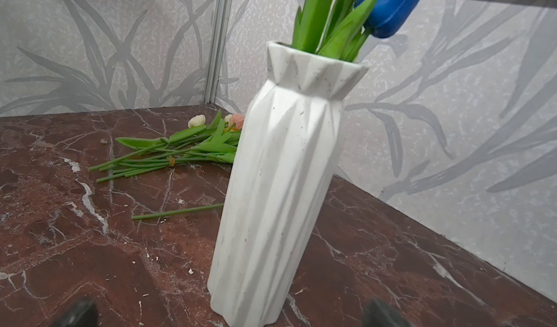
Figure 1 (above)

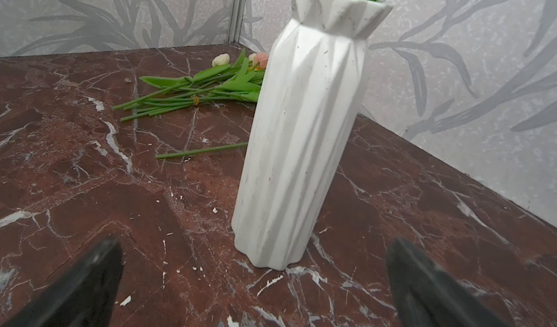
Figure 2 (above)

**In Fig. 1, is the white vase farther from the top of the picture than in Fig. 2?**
yes

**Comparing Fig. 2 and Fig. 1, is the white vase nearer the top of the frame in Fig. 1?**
no

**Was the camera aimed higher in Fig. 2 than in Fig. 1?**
no

